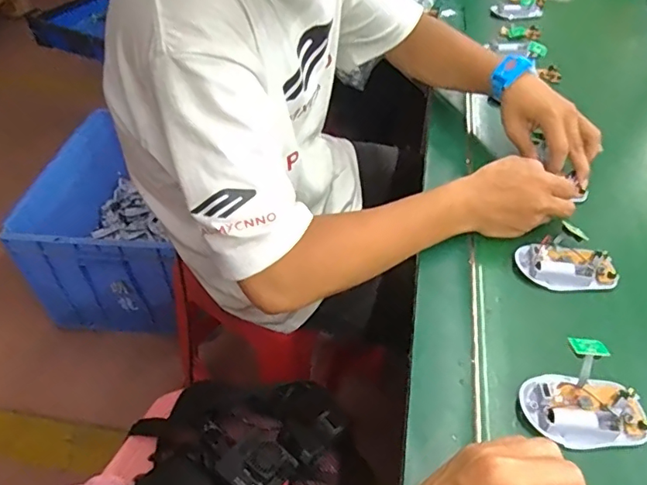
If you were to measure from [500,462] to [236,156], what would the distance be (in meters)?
0.314

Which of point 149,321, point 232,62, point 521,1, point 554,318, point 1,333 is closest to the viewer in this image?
point 232,62

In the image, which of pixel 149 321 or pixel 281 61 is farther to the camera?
pixel 149 321

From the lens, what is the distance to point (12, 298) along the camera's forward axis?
1621mm

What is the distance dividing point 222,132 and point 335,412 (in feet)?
1.336

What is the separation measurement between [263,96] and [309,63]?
17.3 centimetres

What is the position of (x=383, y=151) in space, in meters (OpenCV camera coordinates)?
(0.118, -0.179, 1.022)

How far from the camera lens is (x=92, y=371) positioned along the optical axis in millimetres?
1572

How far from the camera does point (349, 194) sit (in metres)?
0.861

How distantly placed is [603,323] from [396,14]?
0.504m

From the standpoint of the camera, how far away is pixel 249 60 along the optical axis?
1.505ft

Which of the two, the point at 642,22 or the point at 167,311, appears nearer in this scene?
the point at 642,22

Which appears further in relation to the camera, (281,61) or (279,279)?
(281,61)

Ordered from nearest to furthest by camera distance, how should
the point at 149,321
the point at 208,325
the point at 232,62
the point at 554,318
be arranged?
the point at 232,62 < the point at 554,318 < the point at 208,325 < the point at 149,321

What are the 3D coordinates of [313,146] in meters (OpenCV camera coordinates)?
(-0.017, -0.156, 0.845)

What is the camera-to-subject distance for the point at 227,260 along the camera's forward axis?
0.487m

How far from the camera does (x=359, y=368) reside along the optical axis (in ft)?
3.693

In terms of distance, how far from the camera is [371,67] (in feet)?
3.605

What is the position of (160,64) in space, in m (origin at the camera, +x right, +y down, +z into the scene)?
(-0.139, -0.152, 0.439)

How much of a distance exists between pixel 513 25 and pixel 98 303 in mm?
1154

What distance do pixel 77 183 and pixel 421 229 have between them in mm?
1240

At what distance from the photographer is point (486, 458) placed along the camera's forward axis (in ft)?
1.040

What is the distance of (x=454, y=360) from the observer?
1.499 ft
